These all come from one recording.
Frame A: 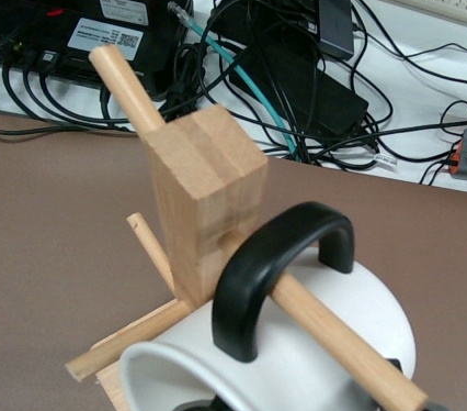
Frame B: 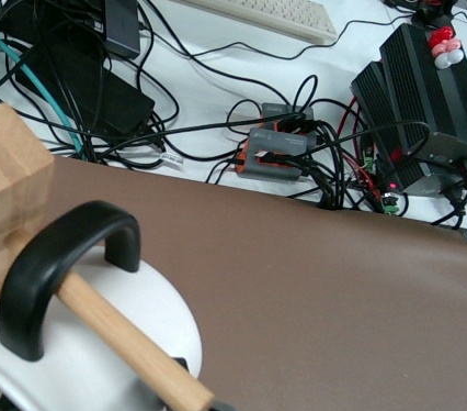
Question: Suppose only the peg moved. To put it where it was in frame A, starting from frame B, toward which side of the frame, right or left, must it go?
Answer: right

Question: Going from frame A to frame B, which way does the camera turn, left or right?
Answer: right

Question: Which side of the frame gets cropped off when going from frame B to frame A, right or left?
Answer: right

